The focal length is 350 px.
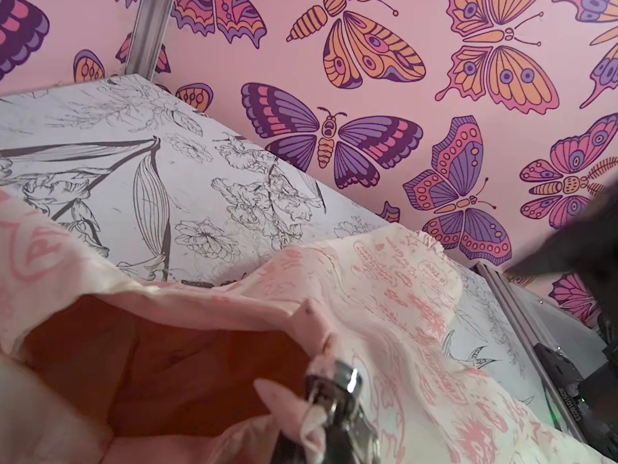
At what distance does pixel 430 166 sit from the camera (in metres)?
0.64

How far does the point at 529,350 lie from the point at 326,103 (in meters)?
0.49

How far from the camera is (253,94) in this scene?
62.6 centimetres

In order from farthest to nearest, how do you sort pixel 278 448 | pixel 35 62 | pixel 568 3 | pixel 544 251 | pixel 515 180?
pixel 515 180 → pixel 568 3 → pixel 35 62 → pixel 544 251 → pixel 278 448

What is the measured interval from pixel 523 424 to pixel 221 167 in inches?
16.91

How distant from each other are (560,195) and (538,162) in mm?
79

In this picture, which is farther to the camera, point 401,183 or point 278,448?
point 401,183

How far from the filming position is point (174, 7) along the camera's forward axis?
58.1 centimetres

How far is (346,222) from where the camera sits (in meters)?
0.54

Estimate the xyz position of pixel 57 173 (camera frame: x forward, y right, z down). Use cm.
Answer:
(30.9, -21.9, -4.8)

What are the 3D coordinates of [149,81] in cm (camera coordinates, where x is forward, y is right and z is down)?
(57.3, -26.0, -23.1)

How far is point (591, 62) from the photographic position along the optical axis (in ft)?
1.76

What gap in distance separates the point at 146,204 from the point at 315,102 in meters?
0.38

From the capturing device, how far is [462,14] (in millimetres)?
532

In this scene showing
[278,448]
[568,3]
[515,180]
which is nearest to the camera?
[278,448]

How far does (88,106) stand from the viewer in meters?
0.42

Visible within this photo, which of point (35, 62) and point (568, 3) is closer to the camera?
point (35, 62)

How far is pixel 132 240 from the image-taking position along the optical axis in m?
0.29

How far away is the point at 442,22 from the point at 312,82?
22.4cm

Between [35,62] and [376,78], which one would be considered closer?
[35,62]

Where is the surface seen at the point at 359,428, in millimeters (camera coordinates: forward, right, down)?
(83, 12, 43)

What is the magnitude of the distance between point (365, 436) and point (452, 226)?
66.2 centimetres

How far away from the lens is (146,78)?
615 millimetres
